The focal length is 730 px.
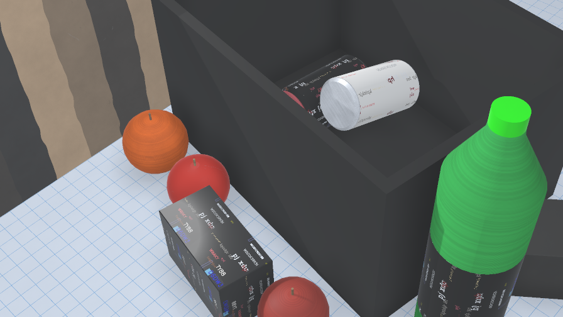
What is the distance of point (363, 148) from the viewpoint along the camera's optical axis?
96.7cm

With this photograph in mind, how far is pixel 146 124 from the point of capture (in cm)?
90.6

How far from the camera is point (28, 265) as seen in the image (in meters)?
0.859

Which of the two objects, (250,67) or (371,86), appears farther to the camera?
(371,86)

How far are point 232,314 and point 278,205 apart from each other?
13.7cm

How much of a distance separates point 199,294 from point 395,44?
0.435 metres

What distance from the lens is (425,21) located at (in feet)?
3.040

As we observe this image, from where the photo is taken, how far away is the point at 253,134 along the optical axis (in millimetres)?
800

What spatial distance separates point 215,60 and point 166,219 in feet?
0.588

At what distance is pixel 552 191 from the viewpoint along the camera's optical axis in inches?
35.28

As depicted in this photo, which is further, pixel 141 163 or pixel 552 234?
pixel 141 163

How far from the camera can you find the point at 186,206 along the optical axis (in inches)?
31.64

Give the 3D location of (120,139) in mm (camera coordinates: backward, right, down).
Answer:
(-998, -219, -25)

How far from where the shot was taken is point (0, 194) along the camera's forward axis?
4.028 feet

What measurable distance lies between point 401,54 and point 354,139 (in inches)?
5.30

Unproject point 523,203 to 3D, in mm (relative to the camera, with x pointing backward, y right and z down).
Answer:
(-586, 193, 36)

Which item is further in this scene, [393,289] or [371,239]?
[393,289]
